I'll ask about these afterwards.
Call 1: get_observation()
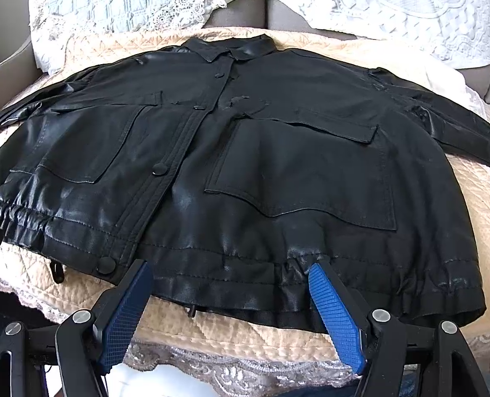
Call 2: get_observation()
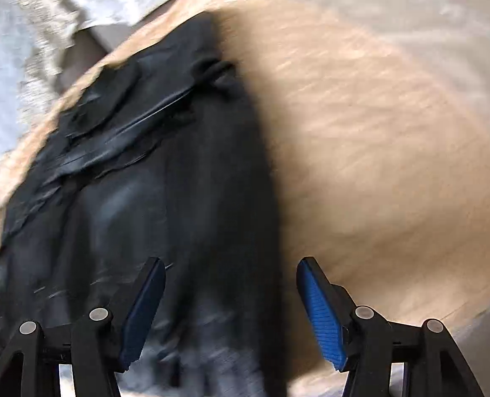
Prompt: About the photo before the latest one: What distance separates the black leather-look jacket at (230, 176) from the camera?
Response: That's 214 millimeters.

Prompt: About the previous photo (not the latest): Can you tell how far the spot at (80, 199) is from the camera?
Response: Somewhere near 191 millimeters.

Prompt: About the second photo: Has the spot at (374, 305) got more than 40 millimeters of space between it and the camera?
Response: Yes

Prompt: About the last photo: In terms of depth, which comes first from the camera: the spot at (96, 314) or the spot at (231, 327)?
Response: The spot at (96, 314).

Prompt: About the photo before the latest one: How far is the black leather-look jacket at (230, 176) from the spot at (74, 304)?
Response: It's about 168 millimeters.

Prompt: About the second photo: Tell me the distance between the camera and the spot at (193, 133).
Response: The spot at (193, 133) sits about 196 millimeters away.

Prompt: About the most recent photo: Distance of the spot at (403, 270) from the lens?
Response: Close to 103 millimeters.

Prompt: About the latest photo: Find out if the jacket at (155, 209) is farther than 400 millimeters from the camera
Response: No

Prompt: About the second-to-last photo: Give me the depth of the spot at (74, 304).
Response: The depth is 159 millimeters.

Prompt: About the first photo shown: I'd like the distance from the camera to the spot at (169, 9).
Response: Estimated at 461 millimeters.

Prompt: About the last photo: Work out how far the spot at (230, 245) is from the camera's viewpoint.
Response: Around 133 millimeters.

